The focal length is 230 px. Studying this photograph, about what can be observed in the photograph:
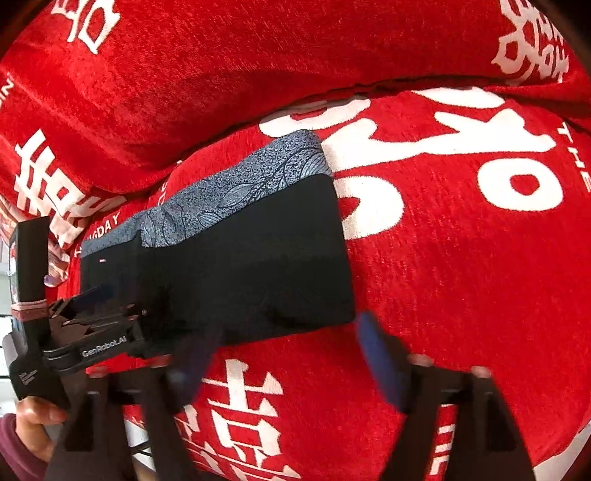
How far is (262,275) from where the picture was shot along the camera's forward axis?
0.594 ft

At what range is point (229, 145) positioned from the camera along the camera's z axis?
280 mm

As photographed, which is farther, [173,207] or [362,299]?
[173,207]

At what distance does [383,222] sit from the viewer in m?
0.184

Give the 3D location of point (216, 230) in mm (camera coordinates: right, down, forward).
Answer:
(-72, -9, 207)

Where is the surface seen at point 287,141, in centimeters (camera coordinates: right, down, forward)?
(-0.7, -8.7, 19.3)

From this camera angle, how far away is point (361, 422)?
14.5 cm

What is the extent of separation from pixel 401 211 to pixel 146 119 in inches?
11.71

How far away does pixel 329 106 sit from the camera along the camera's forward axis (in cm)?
24.7

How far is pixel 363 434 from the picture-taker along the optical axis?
5.56 inches

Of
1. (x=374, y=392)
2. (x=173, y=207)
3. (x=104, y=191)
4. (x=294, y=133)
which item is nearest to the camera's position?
(x=374, y=392)

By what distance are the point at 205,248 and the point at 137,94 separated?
0.199 meters

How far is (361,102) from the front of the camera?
23.1 cm

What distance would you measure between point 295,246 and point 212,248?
84 mm

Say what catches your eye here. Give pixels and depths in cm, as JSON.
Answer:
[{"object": "red seat cushion", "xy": [465, 260], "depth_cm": 14.9}]

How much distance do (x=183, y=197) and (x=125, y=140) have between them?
0.140 metres

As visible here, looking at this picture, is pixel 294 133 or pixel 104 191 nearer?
pixel 294 133

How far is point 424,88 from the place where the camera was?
0.662 ft
